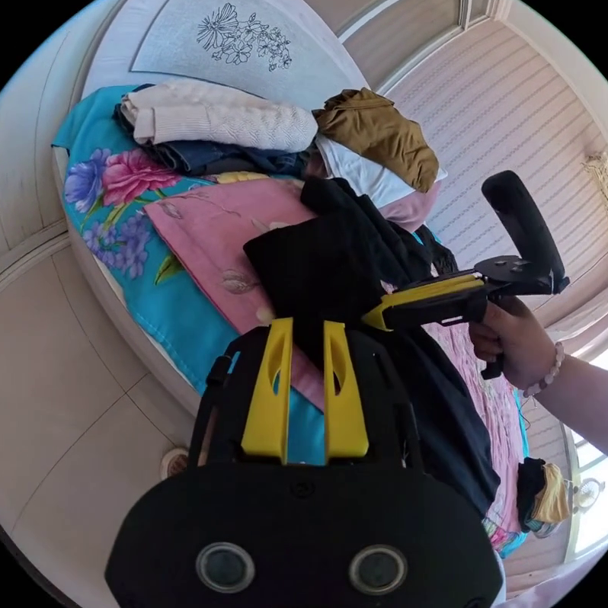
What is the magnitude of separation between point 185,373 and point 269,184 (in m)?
0.303

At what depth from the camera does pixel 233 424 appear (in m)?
0.064

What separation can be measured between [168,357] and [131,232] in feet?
0.502

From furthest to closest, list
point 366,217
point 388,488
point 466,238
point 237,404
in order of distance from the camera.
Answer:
1. point 466,238
2. point 366,217
3. point 237,404
4. point 388,488

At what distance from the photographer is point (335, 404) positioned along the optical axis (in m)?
0.072

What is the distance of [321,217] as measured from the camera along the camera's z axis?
271mm

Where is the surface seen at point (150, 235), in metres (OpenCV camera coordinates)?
(-0.167, -0.077, 0.194)

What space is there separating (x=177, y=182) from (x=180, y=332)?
7.64 inches

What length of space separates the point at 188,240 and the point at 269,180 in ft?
0.681

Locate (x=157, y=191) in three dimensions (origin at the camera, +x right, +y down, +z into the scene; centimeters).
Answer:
(-18.2, -14.2, 21.1)

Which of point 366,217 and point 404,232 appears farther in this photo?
point 404,232

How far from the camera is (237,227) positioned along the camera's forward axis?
23.3 centimetres

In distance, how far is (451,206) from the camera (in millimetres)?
1639

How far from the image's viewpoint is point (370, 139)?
1.264 feet

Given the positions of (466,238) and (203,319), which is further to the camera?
(466,238)

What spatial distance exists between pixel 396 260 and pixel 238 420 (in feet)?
1.195

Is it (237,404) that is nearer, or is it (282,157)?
(237,404)

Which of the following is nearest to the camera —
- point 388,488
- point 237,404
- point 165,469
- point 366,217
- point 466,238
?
point 388,488

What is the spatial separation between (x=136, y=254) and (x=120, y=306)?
66 mm

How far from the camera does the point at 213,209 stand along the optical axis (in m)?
0.226

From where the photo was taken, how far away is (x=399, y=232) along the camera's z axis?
452 millimetres

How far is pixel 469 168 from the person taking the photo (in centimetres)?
138.5

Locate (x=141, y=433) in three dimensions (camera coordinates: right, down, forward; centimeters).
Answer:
(-50.7, 38.4, 47.1)
